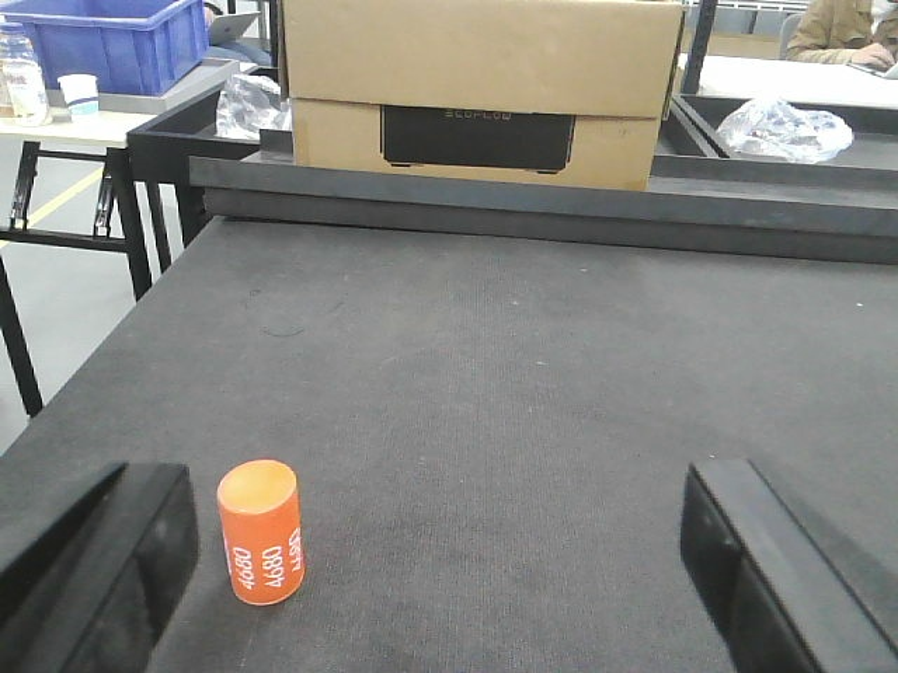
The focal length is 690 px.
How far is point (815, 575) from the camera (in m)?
0.08
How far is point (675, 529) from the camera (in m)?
0.49
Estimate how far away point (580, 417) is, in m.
0.59
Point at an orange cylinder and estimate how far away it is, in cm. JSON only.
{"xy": [260, 491], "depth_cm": 39.9}
